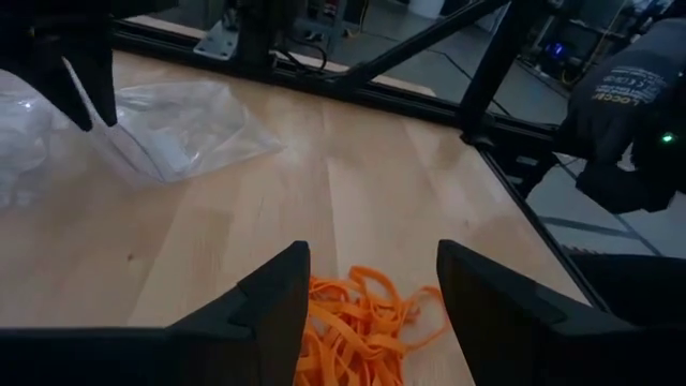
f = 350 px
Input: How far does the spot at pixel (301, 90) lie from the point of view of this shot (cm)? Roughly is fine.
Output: 54cm
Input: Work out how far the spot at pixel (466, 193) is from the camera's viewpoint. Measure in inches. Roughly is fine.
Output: 17in
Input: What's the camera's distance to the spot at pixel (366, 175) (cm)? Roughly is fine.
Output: 39cm
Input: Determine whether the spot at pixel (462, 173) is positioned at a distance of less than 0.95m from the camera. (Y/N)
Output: Y
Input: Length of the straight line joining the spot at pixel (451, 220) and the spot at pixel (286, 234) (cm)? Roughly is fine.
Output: 18cm
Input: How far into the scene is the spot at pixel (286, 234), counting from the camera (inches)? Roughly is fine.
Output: 11in
